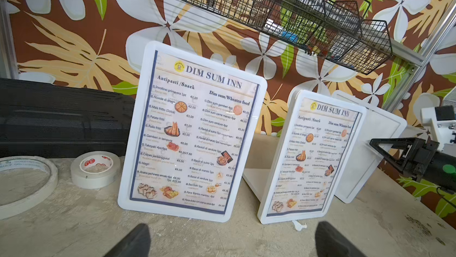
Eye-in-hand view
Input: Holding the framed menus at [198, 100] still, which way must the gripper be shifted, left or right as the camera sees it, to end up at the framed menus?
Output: left
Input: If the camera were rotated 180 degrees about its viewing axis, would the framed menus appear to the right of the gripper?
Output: yes
